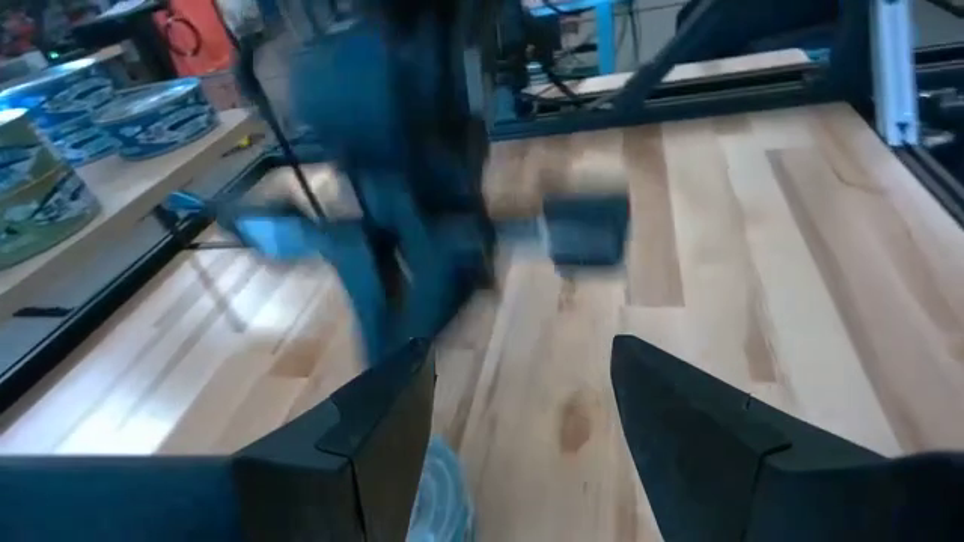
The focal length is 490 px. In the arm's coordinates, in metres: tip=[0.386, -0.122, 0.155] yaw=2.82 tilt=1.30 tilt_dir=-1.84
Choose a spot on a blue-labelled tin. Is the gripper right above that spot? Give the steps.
Blue-labelled tin: pixel (158, 115)
Where the gripper would land: below the picture
Offset right in the picture ≈ -0.257 m
Offset up in the picture ≈ 0.287 m
Picture right, in the arm's axes = (cos(yaw), sin(yaw)) = (cos(2.82), sin(2.82)) = (-0.949, 0.316)
Picture up, in the arm's axes = (-sin(yaw), cos(yaw)) = (-0.316, -0.949)
Move = offset right × picture right + offset up × picture up = -0.257 × (-0.949, 0.316) + 0.287 × (-0.316, -0.949) = (0.153, -0.354) m
New position = tip + move = (0.386, -0.122) + (0.153, -0.354) = (0.539, -0.476) m
Length of the move = √(0.153² + (-0.354)²) = 0.386 m
Lined up (within 0.02 m)? 0.386 ≥ 0.02, so no
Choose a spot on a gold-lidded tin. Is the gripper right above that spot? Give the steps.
Gold-lidded tin: pixel (48, 202)
Where the gripper would land: below the picture
Offset right in the picture ≈ -0.261 m
Offset up in the picture ≈ 0.167 m
Picture right, in the arm's axes = (cos(yaw), sin(yaw)) = (cos(2.82), sin(2.82)) = (-0.949, 0.316)
Picture up, in the arm's axes = (-sin(yaw), cos(yaw)) = (-0.316, -0.949)
Move = offset right × picture right + offset up × picture up = -0.261 × (-0.949, 0.316) + 0.167 × (-0.316, -0.949) = (0.195, -0.241) m
New position = tip + move = (0.386, -0.122) + (0.195, -0.241) = (0.581, -0.363) m
Length of the move = √(0.195² + (-0.241)²) = 0.310 m
Lined up (within 0.02 m)? 0.310 ≥ 0.02, so no
